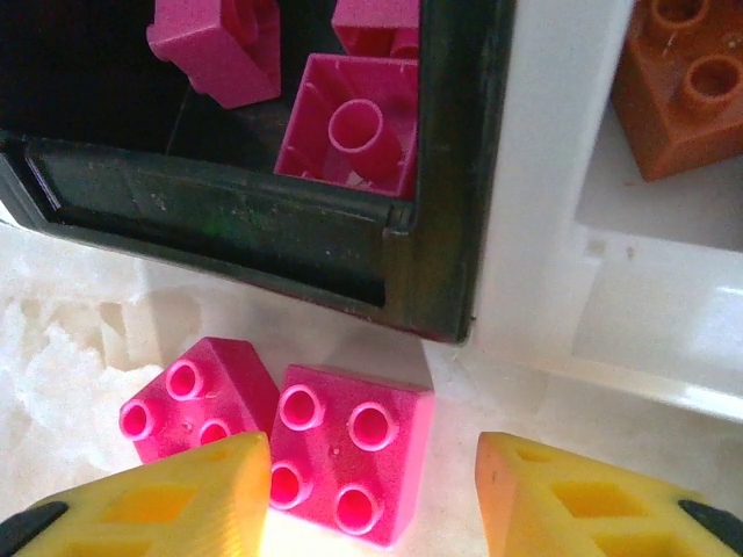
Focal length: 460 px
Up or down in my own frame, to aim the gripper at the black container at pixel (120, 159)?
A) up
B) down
A

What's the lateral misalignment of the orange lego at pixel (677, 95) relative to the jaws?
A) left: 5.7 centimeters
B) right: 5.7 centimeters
B

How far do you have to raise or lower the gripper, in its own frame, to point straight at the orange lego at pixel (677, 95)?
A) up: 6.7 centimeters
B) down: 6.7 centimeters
A

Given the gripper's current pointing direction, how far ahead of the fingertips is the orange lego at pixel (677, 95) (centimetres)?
2.2 centimeters.

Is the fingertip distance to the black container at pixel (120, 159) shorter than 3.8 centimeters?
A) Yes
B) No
B

